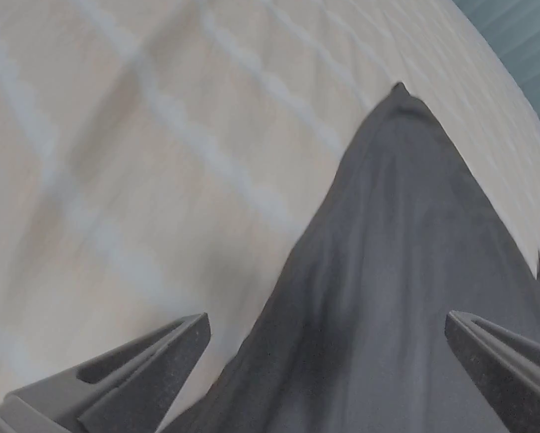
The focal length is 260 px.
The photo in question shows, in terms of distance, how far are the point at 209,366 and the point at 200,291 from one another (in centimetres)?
3.8

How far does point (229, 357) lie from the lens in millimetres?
128

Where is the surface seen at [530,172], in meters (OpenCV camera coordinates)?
(0.585, -0.089, 0.391)

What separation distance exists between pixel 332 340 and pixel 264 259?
63mm

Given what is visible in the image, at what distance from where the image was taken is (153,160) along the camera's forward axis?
0.456 feet

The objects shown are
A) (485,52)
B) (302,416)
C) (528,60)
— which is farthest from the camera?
(528,60)

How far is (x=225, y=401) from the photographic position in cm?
11.7

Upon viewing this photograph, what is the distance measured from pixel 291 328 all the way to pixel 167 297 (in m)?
0.066

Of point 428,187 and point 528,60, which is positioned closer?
point 428,187

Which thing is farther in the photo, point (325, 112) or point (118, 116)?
point (325, 112)

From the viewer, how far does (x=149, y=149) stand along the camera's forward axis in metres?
0.139

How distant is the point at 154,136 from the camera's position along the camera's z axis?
0.142 m

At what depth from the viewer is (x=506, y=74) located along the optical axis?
62.5 centimetres

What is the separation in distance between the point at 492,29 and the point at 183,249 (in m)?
1.581

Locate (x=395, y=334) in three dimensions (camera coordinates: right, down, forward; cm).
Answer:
(8.4, 8.5, 15.9)

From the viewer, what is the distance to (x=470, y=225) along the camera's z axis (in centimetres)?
22.0

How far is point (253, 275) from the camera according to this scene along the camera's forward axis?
0.471 feet

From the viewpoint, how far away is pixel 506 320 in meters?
0.211

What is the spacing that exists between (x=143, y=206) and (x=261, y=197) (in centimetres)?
6.7

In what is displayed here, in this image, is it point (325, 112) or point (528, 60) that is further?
point (528, 60)

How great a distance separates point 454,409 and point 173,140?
0.298 meters

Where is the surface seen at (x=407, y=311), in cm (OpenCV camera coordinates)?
(9.8, 7.2, 16.7)

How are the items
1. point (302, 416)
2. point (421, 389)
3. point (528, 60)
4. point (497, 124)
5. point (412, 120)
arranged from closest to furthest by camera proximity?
point (302, 416)
point (421, 389)
point (412, 120)
point (497, 124)
point (528, 60)
